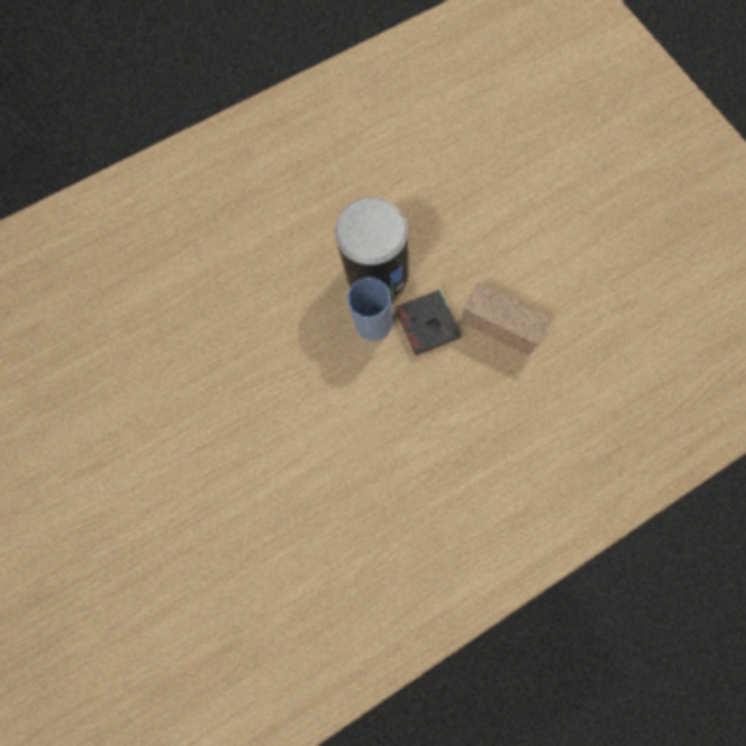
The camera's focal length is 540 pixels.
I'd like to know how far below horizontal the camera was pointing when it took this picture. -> 75 deg
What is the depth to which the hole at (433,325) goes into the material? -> 0.8 cm
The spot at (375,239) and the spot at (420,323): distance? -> 11.9 cm
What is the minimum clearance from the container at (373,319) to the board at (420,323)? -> 0.7 cm
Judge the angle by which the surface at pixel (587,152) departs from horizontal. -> 0 deg
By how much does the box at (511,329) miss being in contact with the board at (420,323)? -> 0.8 cm
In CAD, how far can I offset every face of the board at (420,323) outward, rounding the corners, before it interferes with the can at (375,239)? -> 1.3 cm
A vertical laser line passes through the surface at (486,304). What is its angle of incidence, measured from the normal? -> 0 deg
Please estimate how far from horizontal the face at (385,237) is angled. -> 0 deg
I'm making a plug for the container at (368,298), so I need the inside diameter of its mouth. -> 4.2 cm
